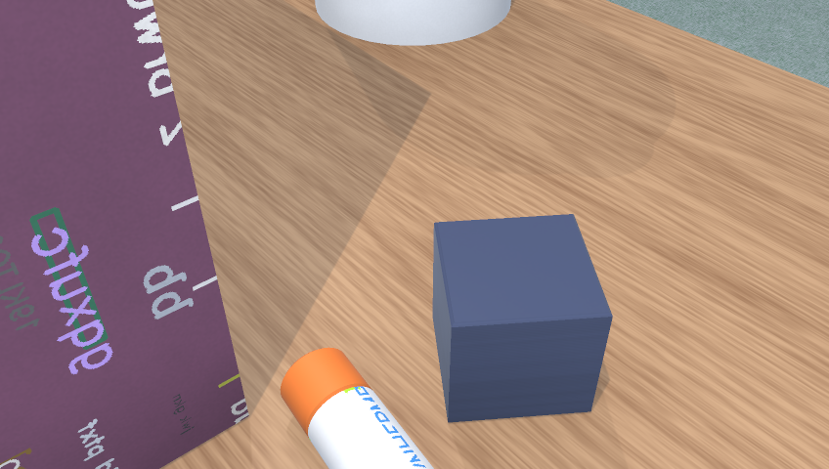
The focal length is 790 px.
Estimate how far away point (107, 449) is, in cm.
15.9
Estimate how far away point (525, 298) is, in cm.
16.5
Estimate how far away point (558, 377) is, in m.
0.174
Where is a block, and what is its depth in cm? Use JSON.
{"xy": [517, 318], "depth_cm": 16.1}
